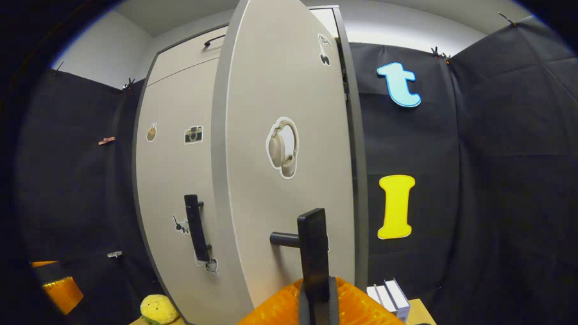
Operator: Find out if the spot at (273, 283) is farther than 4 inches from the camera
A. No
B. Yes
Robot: B
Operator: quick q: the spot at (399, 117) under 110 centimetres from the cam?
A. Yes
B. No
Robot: A
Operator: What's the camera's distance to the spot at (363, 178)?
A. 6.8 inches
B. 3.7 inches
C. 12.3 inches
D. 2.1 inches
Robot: C
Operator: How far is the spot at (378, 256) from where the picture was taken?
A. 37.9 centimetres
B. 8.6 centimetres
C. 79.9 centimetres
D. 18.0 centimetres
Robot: C
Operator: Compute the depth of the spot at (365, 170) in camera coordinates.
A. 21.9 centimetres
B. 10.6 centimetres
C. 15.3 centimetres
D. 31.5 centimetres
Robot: D
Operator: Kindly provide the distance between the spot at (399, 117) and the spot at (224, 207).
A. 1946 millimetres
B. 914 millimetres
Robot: B
